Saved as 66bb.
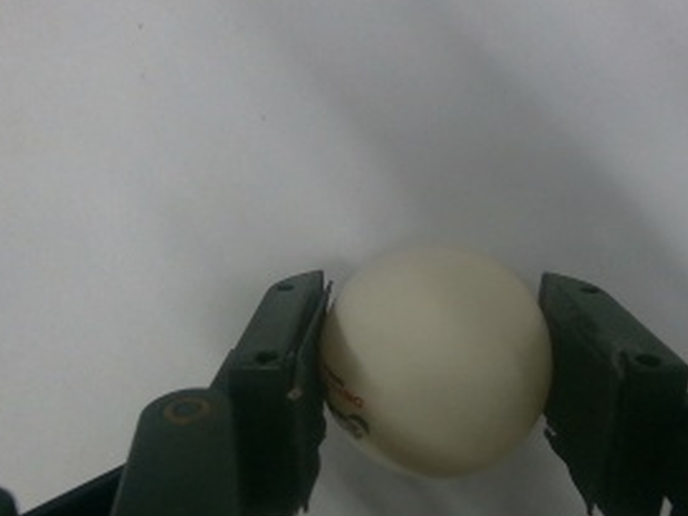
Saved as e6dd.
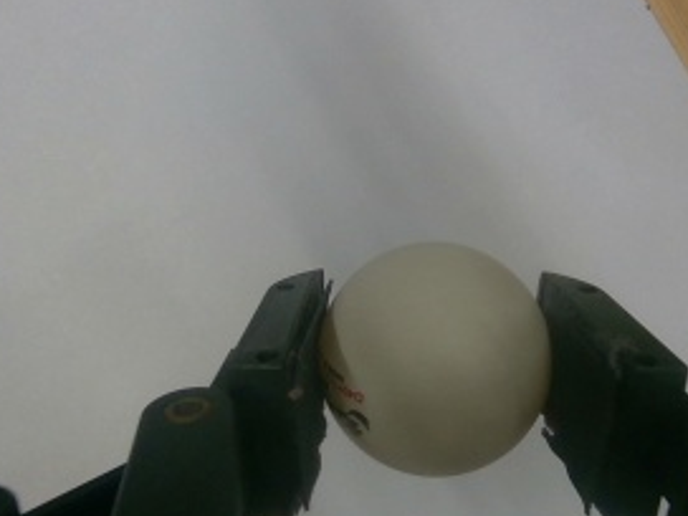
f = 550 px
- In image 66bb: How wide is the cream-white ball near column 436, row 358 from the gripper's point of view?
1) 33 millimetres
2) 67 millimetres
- 1
